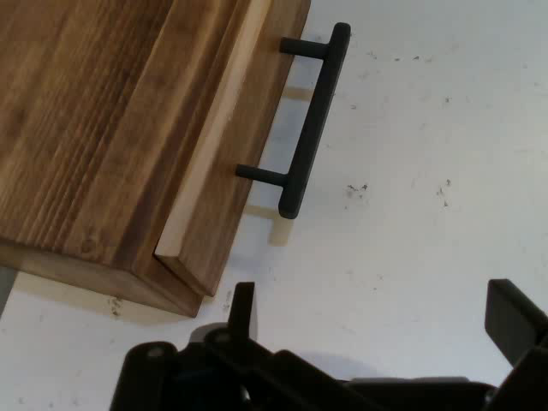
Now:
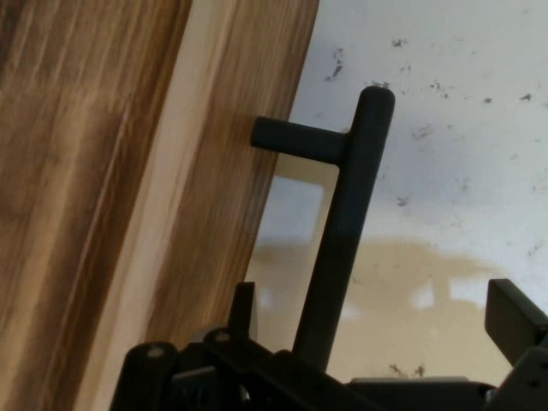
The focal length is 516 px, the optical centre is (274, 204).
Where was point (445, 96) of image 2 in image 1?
[376, 58]
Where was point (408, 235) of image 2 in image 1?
[357, 122]
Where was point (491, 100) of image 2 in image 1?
[399, 59]
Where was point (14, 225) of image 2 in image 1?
[189, 33]
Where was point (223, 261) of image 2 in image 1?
[261, 107]
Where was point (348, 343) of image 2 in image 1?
[324, 177]
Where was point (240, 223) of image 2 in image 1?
[269, 96]
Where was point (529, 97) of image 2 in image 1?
[418, 57]
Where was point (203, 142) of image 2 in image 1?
[267, 18]
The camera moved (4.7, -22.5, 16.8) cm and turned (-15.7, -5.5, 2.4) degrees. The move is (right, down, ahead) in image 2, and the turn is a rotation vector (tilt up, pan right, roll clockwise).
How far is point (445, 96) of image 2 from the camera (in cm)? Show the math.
Match in image 1: (376, 58)
Lens distortion: small
Without the rotation = (376, 58) rotated by (15.7, 5.5, -2.4) degrees = (436, -125)
Parallax in y = -125 - 96 = -221 px
Pixels from centre = -125 - 204 = -329 px
Depth = (focal length * move down - pixels from centre * move ahead) / parallax = (516 * (-22.5) - (-329) * 16.8) / (-221) = (-11610 - (-5527.2)) / (-221) = -6082.8 / (-221) = 27.5 cm
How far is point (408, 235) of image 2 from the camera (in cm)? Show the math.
Match in image 1: (357, 122)
Lens distortion: small
Without the rotation = (357, 122) rotated by (15.7, 5.5, -2.4) degrees = (412, -42)
Parallax in y = -42 - 235 = -277 px
Pixels from centre = -42 - 204 = -246 px
Depth = (focal length * move down - pixels from centre * move ahead) / parallax = (516 * (-22.5) - (-246) * 16.8) / (-277) = (-11610 - (-4132.8)) / (-277) = -7477.2 / (-277) = 27.0 cm
